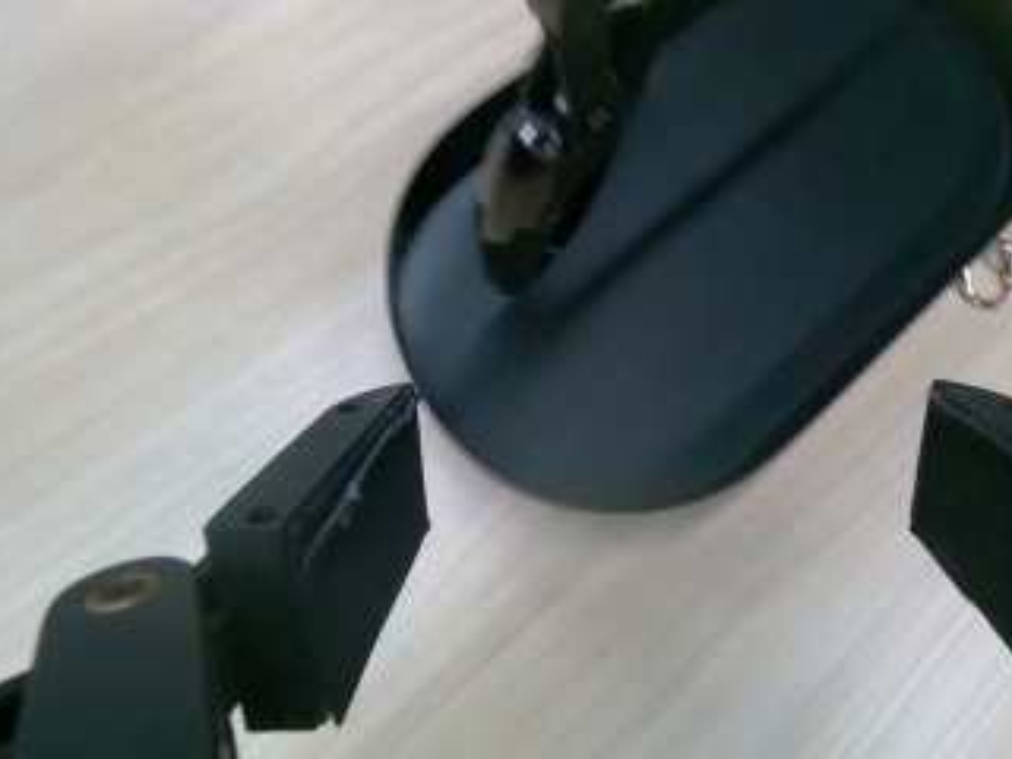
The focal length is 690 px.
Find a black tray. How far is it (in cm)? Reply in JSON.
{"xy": [842, 128], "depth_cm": 28.5}
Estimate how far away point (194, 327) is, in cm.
22.5
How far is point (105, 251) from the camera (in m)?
0.224
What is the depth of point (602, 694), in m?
0.224
